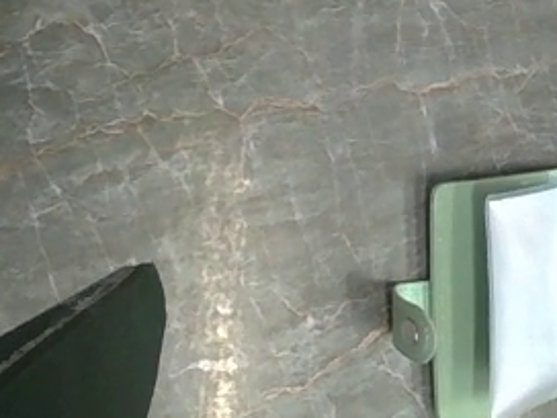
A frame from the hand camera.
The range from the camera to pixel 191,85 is 31.7 centimetres.
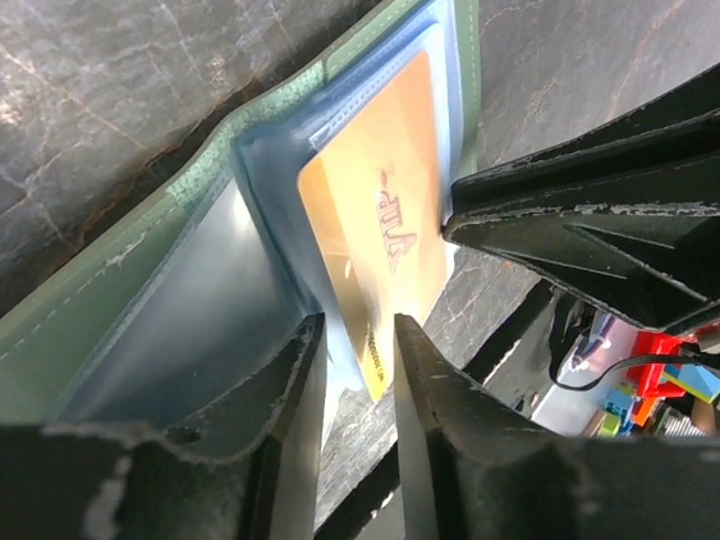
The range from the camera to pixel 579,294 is 18.2 centimetres.
